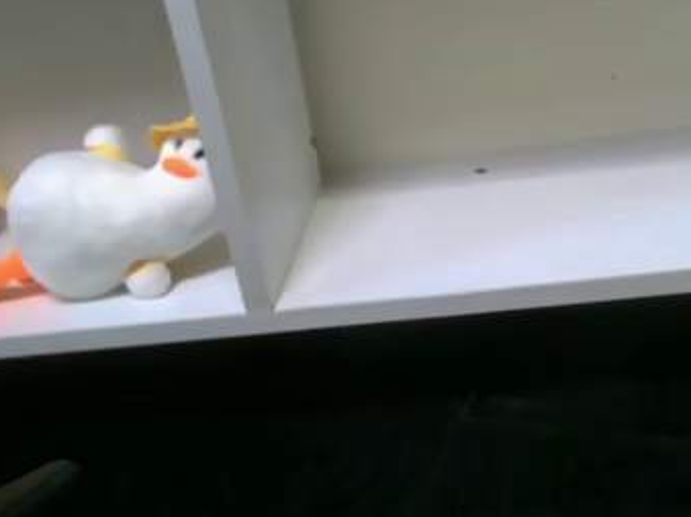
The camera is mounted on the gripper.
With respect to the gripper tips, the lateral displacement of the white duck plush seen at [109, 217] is 15.3 cm to the left.
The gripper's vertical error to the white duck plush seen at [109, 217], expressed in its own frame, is 5.7 cm down.
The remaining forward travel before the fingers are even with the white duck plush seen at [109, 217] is 22.6 cm.
